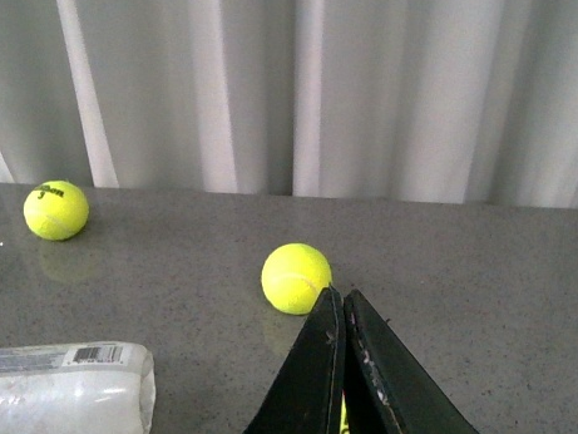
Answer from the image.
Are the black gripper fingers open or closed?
Closed, or nearly so
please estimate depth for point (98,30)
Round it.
Estimated at 57 centimetres.
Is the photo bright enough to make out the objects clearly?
Yes, the scene is lit well enough to see the objects clearly.
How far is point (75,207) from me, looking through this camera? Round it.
About 58 centimetres.
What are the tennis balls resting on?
A dark grey surface
